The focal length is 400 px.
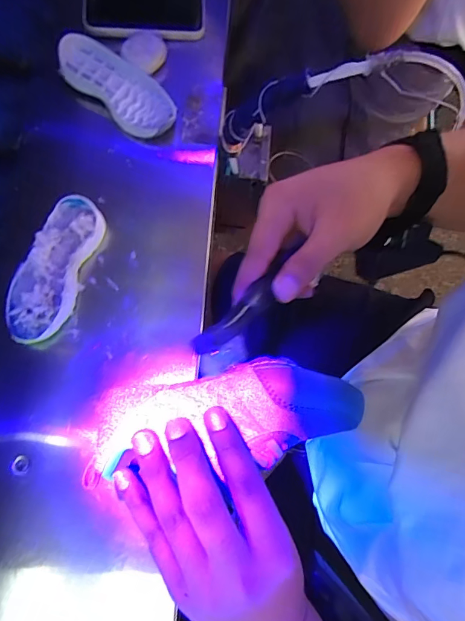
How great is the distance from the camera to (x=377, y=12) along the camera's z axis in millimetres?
529

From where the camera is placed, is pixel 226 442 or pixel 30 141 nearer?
pixel 226 442

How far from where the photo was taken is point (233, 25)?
0.826 meters

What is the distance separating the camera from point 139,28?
1.977ft

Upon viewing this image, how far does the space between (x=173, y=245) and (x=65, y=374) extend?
23.9 centimetres

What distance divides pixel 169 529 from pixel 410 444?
20.5 cm

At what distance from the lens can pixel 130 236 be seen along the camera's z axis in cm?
58.7

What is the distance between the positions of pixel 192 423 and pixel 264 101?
1.178 feet

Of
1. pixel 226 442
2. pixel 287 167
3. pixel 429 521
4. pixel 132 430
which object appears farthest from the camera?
pixel 287 167

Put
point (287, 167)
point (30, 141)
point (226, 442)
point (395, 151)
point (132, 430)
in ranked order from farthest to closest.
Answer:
point (287, 167) > point (30, 141) > point (395, 151) > point (132, 430) > point (226, 442)

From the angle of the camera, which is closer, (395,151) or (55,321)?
(395,151)

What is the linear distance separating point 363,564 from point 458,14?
2.309 feet

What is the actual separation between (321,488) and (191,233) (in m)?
0.395

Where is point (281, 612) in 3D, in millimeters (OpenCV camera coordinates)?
(30, 192, 227)

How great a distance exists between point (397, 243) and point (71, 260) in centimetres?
34.5

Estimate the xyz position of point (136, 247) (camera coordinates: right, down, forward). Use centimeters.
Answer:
(-13.6, -7.8, 59.3)

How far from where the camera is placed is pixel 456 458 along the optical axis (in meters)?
0.265

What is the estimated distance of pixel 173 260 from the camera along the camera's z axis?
0.621 meters

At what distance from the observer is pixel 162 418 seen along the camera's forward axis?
23.3 cm

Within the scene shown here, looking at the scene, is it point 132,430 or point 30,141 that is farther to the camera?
point 30,141

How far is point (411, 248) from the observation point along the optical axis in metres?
0.348

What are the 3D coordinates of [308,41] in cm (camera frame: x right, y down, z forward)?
(13.9, -47.5, 82.5)

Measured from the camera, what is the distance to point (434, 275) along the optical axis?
1325mm
